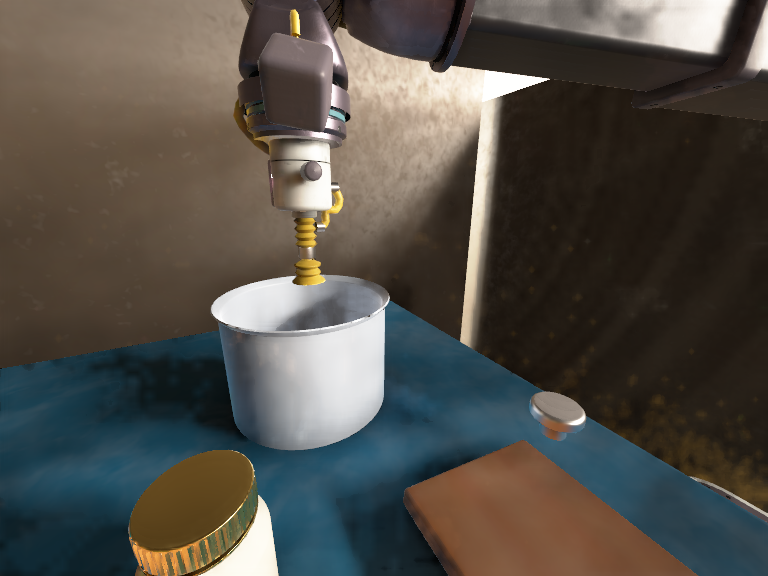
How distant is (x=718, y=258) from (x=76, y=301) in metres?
1.81

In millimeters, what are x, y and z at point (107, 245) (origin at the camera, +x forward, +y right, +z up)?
(858, -790, 121)

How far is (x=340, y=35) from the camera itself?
3.297 ft

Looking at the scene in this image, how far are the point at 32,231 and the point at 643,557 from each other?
126.2 centimetres

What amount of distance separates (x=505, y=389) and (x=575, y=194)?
3.558 feet

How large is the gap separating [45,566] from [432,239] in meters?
1.36

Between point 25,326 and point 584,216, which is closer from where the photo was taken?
point 25,326

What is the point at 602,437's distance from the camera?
0.29 meters

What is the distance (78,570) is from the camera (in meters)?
0.18

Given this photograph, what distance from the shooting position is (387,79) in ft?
3.67

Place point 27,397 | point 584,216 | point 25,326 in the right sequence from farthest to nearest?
point 584,216 > point 25,326 > point 27,397

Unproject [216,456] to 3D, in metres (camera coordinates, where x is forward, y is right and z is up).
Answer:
(0.157, -0.088, -0.088)

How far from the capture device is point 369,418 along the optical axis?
30.3 cm

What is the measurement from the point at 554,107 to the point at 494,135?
291mm

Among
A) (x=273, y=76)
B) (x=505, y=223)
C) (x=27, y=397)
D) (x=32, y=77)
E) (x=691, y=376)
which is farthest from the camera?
(x=505, y=223)

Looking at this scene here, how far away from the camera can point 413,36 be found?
0.18 m

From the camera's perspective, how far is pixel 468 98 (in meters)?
1.31

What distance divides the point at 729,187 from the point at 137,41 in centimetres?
160.7

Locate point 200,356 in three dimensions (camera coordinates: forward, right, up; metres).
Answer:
(0.425, -0.260, -0.097)

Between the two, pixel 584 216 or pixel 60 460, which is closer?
pixel 60 460

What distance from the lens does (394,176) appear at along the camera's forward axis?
48.59 inches

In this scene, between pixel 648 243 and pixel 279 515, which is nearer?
pixel 279 515

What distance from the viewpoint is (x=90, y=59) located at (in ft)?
2.46
